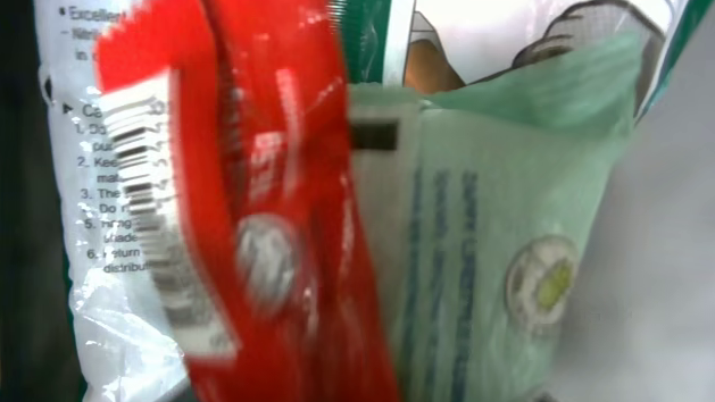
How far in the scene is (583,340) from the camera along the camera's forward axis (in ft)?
0.334

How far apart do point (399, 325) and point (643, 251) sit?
0.076m

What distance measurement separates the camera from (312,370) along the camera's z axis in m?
0.061

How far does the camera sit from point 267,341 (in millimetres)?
62

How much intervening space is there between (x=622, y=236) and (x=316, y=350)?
85 millimetres

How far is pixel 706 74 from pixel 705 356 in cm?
7.7

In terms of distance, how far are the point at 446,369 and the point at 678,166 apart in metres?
0.080

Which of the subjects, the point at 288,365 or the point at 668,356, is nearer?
the point at 288,365

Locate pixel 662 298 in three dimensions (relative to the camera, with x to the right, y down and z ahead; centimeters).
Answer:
(8.3, 2.7, 9.9)

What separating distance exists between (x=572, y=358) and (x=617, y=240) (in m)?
0.036

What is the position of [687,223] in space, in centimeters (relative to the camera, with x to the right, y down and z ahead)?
(8.6, 0.6, 9.4)

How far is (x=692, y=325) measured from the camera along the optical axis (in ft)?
0.328

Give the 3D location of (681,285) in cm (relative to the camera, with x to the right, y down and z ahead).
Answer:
(8.8, 2.3, 9.8)

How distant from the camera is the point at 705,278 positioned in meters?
0.097

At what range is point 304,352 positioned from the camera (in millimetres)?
61

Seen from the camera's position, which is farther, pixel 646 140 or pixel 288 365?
pixel 646 140

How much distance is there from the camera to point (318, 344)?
6.2 centimetres

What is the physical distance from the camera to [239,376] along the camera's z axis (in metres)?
0.060

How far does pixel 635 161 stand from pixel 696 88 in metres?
0.021

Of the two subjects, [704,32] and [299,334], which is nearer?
[299,334]

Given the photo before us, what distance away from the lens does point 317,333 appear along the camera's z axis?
0.062 meters
